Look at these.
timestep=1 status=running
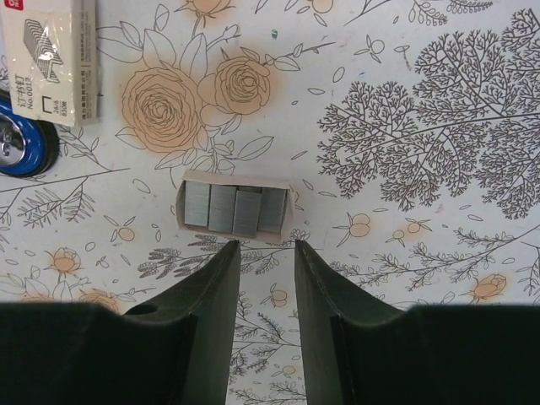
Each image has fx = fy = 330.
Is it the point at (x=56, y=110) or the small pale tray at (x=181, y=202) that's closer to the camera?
That's the point at (x=56, y=110).
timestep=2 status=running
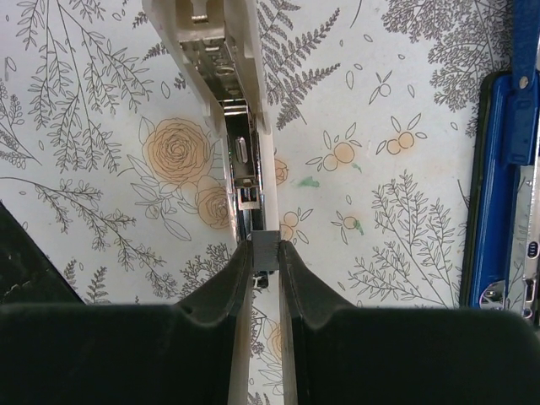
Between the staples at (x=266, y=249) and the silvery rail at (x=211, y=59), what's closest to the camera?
The silvery rail is in front.
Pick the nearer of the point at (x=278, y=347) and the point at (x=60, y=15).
The point at (x=60, y=15) is nearer.
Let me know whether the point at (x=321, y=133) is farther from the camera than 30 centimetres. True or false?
False.
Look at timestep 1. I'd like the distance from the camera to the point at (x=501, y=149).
Depth: 16.3 centimetres.
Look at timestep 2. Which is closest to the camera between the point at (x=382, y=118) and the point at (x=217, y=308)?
The point at (x=217, y=308) is nearer the lens.
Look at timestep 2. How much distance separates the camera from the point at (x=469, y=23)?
17.9 centimetres, roughly.
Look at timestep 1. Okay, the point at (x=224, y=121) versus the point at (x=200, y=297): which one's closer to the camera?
Closer: the point at (x=200, y=297)
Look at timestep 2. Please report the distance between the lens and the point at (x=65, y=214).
The camera is 20.8 centimetres from the point at (x=65, y=214).
